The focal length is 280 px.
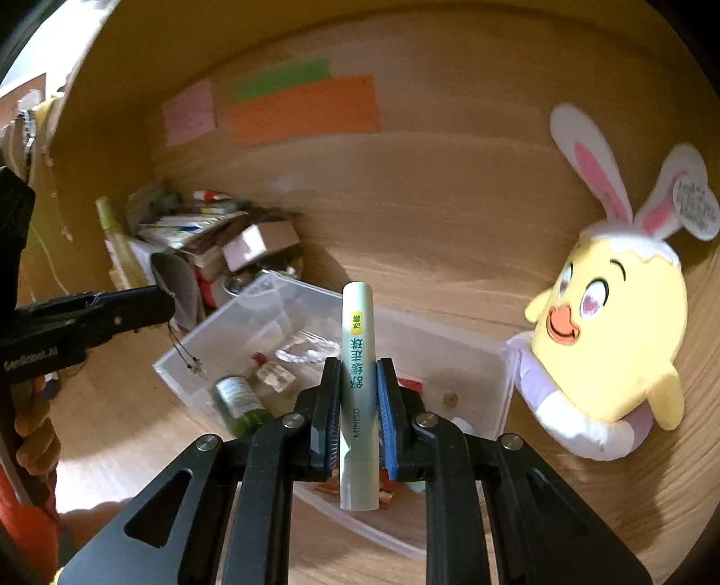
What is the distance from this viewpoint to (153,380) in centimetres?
27.5

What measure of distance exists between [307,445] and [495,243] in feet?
0.874

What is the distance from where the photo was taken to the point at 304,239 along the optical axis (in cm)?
36.4

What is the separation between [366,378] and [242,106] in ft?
1.182

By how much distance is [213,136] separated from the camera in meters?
0.320

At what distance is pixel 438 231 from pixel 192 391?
29.6 cm

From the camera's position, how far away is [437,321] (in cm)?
34.7

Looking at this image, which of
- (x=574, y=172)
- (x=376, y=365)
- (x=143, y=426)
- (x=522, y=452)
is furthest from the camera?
(x=143, y=426)

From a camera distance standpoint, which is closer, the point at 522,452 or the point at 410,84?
the point at 522,452

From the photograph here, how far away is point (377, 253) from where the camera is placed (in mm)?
330

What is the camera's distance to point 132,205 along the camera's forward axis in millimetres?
334

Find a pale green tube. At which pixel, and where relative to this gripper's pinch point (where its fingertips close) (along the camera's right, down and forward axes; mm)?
(357, 360), offset (0, -11, -13)

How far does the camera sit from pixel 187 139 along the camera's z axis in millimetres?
339

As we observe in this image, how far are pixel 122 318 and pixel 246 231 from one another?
214 millimetres

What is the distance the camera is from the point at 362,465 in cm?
9.6

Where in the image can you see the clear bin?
(252, 315)

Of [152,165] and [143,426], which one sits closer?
[143,426]

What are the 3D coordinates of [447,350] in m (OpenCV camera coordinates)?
(0.078, 0.043, 0.222)

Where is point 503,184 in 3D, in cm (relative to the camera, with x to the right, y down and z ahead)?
(14.2, -10.9, 22.2)
